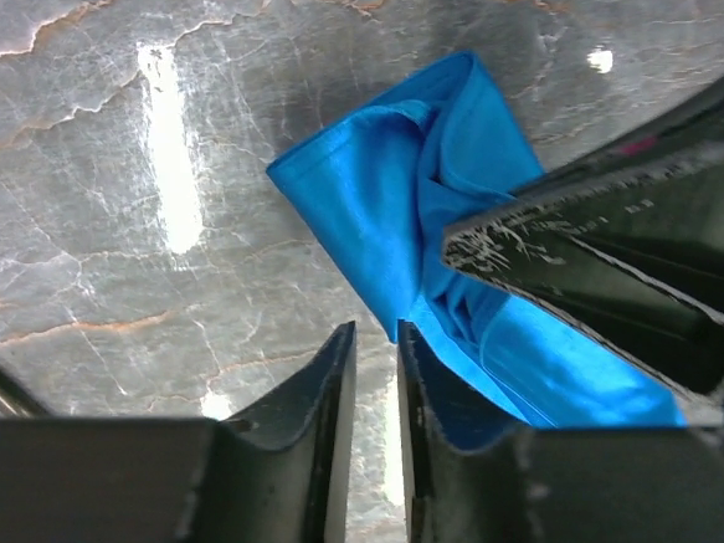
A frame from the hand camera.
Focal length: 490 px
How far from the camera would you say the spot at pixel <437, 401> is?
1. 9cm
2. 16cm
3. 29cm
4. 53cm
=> 1.
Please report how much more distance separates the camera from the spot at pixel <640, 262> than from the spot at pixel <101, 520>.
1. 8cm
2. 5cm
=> 1.
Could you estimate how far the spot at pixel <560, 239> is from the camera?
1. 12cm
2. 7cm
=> 1.
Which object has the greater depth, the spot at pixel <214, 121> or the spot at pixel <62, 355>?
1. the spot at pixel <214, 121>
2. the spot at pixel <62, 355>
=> 2.
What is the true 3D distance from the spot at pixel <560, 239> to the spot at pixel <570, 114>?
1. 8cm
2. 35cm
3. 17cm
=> 1.
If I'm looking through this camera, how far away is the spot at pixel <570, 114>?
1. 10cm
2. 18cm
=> 2.
